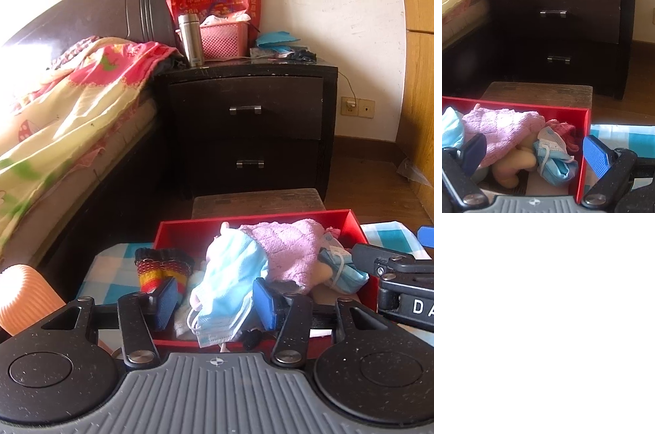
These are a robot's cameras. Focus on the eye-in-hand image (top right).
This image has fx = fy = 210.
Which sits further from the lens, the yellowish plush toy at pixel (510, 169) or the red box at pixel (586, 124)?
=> Looks like the red box.
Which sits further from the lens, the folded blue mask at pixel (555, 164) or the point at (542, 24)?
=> Looks like the point at (542, 24).
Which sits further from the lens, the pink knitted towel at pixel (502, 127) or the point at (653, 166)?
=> Looks like the pink knitted towel at pixel (502, 127).
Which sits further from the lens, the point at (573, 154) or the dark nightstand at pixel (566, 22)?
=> Looks like the dark nightstand at pixel (566, 22).
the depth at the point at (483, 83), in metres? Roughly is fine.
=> It's about 0.82 m away.
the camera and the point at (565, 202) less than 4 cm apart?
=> no
